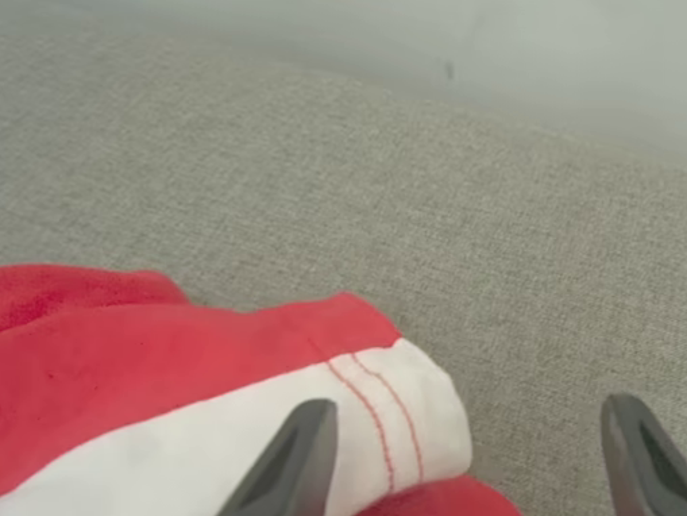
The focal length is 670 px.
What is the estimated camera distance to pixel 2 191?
9.66 inches

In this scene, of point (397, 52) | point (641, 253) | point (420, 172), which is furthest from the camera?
point (397, 52)

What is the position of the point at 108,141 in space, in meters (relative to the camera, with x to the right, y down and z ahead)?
(-0.077, -0.038, 0.258)

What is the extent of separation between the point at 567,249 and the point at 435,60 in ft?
0.689

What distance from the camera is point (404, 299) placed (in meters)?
0.197

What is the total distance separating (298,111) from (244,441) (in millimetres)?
164

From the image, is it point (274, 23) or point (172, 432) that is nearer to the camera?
point (172, 432)

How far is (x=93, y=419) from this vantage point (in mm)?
133

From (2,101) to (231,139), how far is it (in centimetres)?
8.7

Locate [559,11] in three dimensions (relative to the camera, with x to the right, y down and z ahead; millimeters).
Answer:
(105, -119, 332)

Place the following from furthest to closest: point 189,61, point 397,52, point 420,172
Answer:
1. point 397,52
2. point 189,61
3. point 420,172

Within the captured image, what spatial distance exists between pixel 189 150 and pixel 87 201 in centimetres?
3.7

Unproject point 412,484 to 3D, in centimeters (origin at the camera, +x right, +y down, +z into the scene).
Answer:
(1.2, 4.2, 11.9)

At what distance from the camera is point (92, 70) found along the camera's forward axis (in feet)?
0.946

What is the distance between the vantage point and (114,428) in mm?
129

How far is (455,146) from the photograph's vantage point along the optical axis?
0.243m

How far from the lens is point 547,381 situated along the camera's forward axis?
172 mm

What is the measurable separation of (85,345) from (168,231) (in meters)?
0.081

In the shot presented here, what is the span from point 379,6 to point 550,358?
260 mm

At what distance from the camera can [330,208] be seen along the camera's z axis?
0.226 m

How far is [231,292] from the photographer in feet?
0.674

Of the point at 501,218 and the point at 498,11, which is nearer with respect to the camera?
the point at 501,218

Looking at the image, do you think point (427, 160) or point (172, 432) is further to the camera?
point (427, 160)
